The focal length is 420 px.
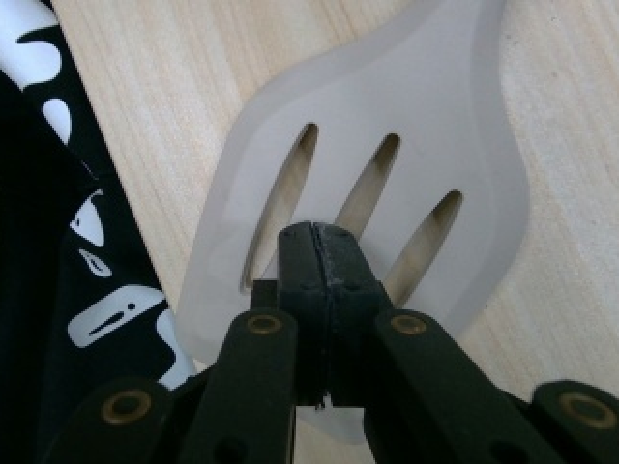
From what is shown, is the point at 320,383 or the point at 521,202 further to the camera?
the point at 521,202

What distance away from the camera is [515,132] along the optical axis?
0.113 m

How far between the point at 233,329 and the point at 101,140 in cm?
8.9

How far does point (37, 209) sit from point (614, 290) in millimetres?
180

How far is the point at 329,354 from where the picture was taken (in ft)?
0.252

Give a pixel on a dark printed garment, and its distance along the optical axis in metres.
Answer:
(74, 252), 0.143 metres

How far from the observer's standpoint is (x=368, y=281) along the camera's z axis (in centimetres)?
7.8

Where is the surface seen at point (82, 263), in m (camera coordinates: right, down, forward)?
(-0.081, 0.011, 0.144)

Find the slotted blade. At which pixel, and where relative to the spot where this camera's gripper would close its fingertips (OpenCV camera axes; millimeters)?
(370,194), offset (17, -17, 5)

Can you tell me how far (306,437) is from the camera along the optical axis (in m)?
0.099

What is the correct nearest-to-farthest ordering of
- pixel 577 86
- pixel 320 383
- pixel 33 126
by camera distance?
pixel 320 383
pixel 577 86
pixel 33 126

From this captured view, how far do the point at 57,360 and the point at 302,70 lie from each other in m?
0.131

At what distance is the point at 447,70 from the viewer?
0.375ft

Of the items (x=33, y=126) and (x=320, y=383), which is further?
(x=33, y=126)

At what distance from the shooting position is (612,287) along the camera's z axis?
112mm

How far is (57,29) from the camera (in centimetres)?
12.6

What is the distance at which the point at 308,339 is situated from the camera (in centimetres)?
7.6

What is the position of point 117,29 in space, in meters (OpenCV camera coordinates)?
(-0.058, -0.061, 0.122)
